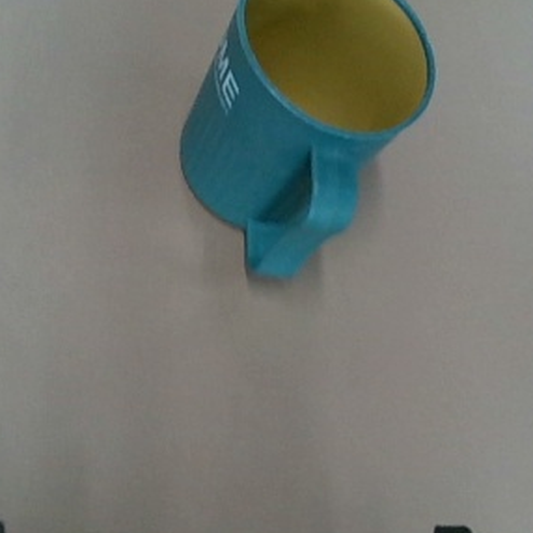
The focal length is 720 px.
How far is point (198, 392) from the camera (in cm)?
29.2
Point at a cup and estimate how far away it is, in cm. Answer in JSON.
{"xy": [323, 71], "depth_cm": 31.5}
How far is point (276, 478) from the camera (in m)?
0.290
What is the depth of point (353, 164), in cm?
26.2
